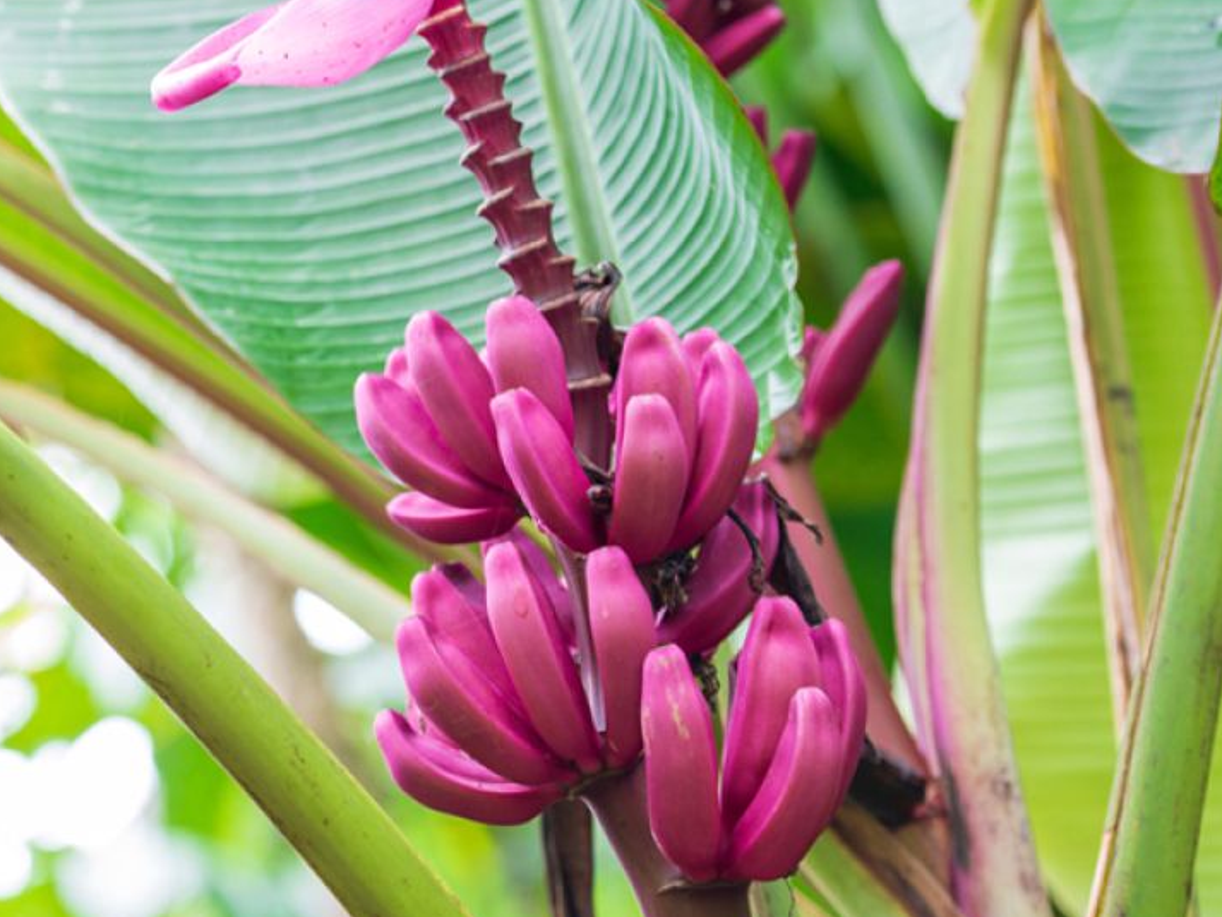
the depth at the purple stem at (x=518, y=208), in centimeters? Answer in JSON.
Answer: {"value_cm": 76.4}
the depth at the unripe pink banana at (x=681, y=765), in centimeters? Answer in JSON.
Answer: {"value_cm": 70.7}
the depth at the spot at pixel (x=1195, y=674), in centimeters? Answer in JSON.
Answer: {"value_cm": 79.7}
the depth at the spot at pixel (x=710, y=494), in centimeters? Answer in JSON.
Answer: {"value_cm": 74.8}
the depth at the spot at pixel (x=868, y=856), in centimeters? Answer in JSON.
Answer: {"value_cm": 86.1}
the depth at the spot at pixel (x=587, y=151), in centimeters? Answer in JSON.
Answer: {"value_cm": 95.2}
